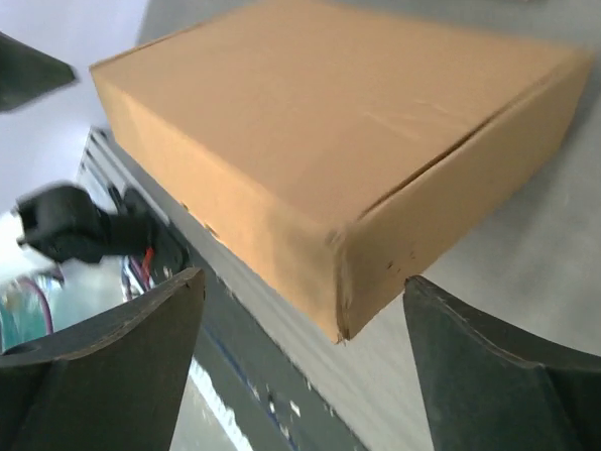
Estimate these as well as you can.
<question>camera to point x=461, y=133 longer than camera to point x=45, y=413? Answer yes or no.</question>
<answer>yes</answer>
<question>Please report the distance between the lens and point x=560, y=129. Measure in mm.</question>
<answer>I'd estimate 221mm.</answer>
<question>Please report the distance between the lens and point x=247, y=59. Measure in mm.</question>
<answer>246mm from the camera.</answer>
